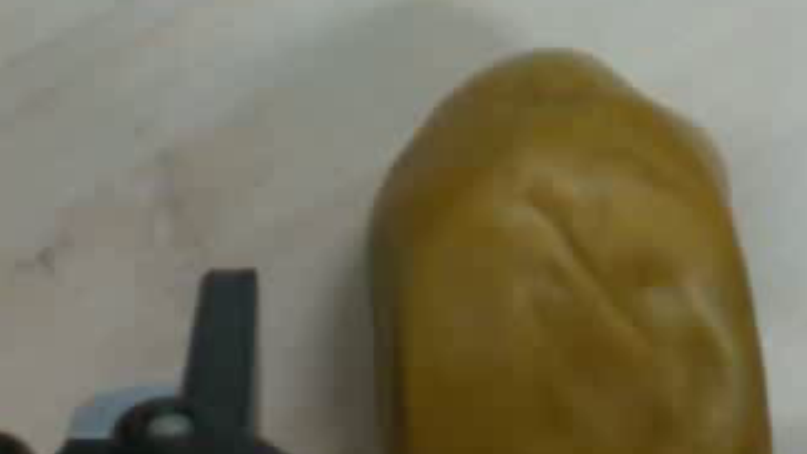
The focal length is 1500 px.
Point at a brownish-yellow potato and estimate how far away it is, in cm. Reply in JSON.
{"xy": [574, 377], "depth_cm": 17.8}
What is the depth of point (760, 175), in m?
0.240
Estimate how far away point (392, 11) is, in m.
0.241
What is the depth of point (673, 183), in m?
0.190
